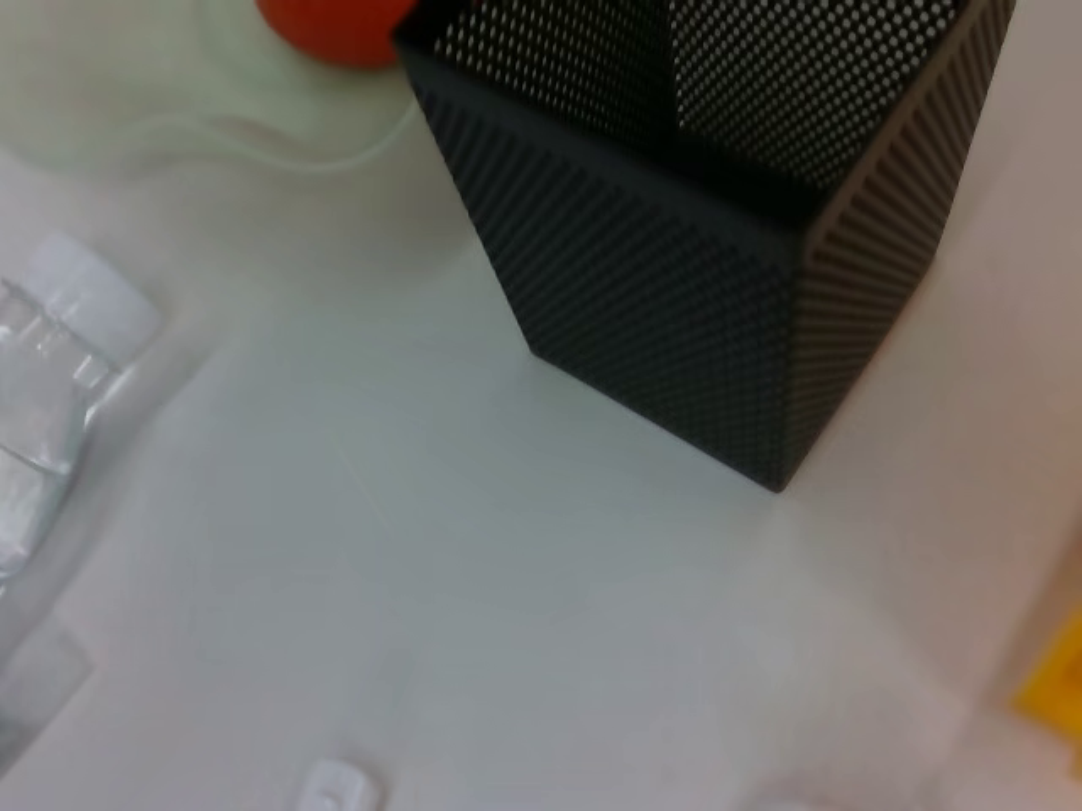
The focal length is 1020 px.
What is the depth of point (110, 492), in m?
0.265
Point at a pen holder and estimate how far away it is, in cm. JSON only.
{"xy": [677, 255], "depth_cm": 16.6}
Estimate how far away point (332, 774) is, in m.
0.226
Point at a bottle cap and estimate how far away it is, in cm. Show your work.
Location: (85, 298)
Opposite edges: (67, 327), (116, 269)
Size in pixels = √((116 − 67)² + (327 − 269)²) = 76 px
Real size ≈ 2.1 cm
Depth = focal length × real size ÷ size in pixels = 1020 × 2.1 ÷ 76 = 28.2 cm
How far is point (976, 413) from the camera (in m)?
0.232
